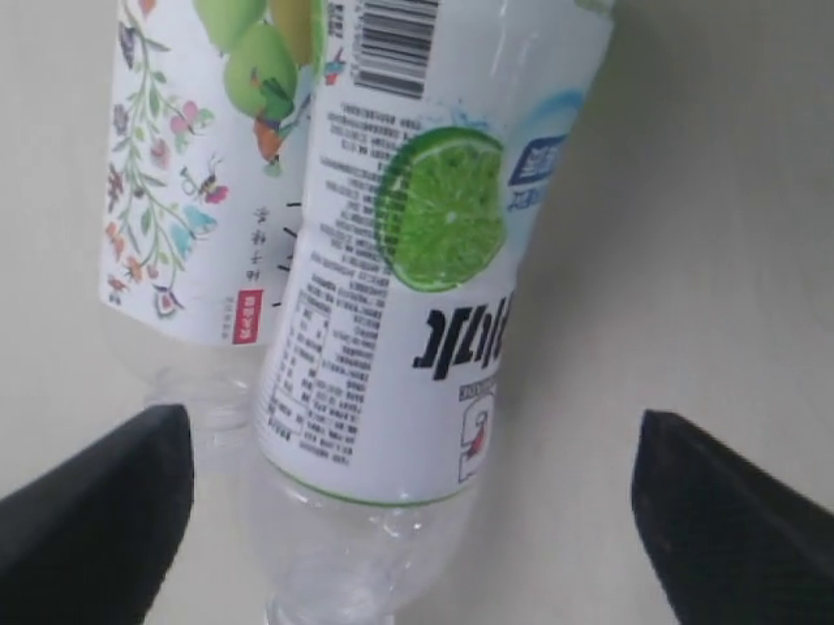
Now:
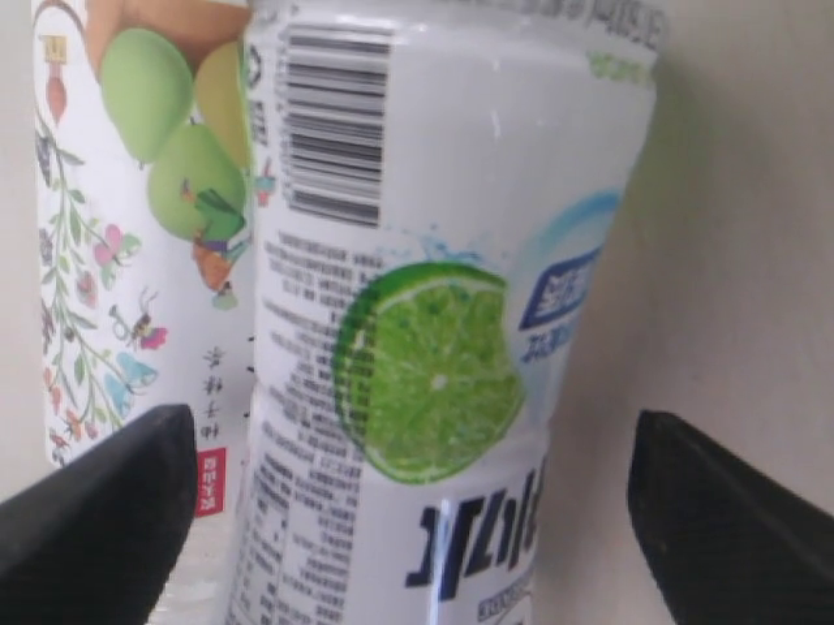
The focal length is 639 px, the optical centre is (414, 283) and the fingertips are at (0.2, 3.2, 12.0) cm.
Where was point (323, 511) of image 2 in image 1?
[358, 311]
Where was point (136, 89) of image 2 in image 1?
out of view
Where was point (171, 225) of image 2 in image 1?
[239, 104]
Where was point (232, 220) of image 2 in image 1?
[285, 105]
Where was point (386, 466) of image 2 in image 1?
[406, 279]
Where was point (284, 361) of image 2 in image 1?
[336, 202]
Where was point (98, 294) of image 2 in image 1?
[170, 158]
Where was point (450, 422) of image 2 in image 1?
[455, 248]
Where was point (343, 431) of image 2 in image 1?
[378, 252]
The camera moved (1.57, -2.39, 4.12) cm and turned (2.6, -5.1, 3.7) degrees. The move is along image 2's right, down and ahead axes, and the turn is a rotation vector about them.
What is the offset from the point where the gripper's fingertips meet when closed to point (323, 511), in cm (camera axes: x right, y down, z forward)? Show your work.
In image 1: (358, 311)
Lens distortion: small
With the camera's turn undone = (358, 311) rotated by (-2.6, 5.1, -3.7) degrees = (418, 342)
Parallax in y = 342 - 511 = -169 px
Pixels from centre = 342 - 283 = 59 px
Depth = (focal length * move down - pixels from centre * move ahead) / parallax = (639 * (-2.39) - 59 * 4.12) / (-169) = (-1527.21 - 243.08) / (-169) = -1770.29 / (-169) = 10.5 cm
Right of the camera = (x - centre x) * depth / focal length = (323 - 414) * 10.5 / 639 = -1.5 cm
Down from the camera = (y - centre y) * depth / focal length = (511 - 283) * 10.5 / 639 = 3.7 cm
From the fingertips = (right, down, depth) - fingertips = (-1.5, 3.7, 10.5) - (0.2, 3.2, 12.0) = (-1.7, 0.5, -1.5) cm
Would closing now pinch that exact spot? yes
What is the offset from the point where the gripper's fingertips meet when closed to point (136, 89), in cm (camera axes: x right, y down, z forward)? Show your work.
In image 1: out of view, so can't triangulate
Depth by eye: about 12.1 cm
Right of the camera = (x - centre x) * depth / focal length = (136 - 414) * 12.1 / 639 = -5.3 cm
Down from the camera = (y - centre y) * depth / focal length = (89 - 283) * 12.1 / 639 = -3.7 cm
From the fingertips = (right, down, depth) - fingertips = (-5.3, -3.7, 12.1) - (0.2, 3.2, 12.0) = (-5.5, -6.9, 0.1) cm
Would closing now pinch that exact spot? no
